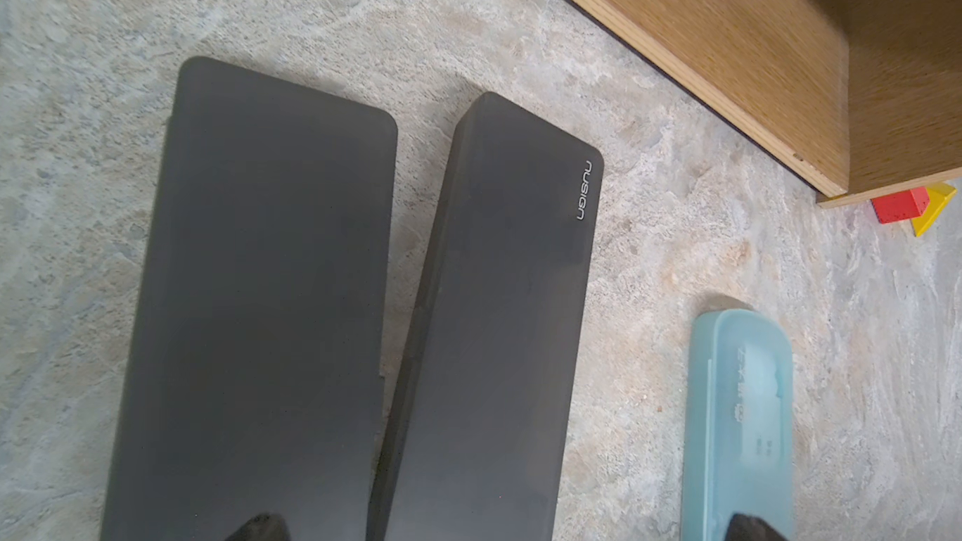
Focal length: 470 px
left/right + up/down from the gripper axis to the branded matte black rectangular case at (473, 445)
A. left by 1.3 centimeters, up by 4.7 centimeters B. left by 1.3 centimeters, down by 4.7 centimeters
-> B. left by 1.3 centimeters, down by 4.7 centimeters
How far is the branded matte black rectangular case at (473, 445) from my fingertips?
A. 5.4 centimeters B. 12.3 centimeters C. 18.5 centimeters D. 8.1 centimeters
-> D. 8.1 centimeters
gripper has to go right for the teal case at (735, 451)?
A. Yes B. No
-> A. Yes
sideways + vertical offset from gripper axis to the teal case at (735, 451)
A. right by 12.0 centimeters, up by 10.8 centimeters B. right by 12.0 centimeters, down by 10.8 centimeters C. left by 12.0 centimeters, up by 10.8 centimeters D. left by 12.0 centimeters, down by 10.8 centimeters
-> B. right by 12.0 centimeters, down by 10.8 centimeters
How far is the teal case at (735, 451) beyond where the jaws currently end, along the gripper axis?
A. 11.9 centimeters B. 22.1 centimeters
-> A. 11.9 centimeters
